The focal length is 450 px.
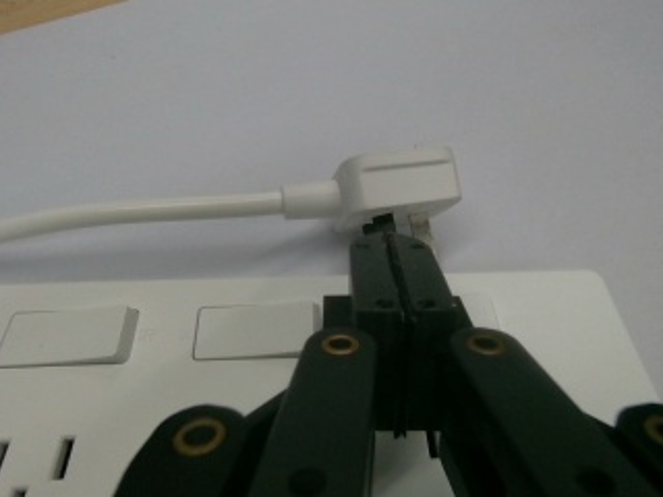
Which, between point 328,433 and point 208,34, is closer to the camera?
point 328,433

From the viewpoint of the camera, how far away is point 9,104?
0.19 meters

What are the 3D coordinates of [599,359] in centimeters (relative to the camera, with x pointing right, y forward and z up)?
(6.4, 10.6, -2.7)

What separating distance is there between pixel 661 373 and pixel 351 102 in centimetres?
15.2

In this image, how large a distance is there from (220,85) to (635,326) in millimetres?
187

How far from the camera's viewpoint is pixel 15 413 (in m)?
0.09

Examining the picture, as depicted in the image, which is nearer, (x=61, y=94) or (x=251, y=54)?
(x=61, y=94)

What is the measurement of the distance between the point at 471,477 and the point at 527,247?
10.7 centimetres

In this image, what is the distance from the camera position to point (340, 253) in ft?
0.49

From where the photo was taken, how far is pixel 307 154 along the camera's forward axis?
17.9 centimetres

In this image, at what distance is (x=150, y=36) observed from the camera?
0.23 m

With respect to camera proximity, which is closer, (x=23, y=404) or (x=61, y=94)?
(x=23, y=404)

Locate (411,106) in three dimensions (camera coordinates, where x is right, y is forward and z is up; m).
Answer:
(0.036, 0.200, 0.064)

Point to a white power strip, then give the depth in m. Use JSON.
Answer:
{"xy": [108, 342], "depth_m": 0.101}

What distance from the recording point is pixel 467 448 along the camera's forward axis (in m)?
0.07

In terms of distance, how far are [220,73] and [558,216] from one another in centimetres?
16.0

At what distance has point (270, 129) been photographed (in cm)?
18.7

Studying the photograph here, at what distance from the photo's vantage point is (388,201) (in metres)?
0.12
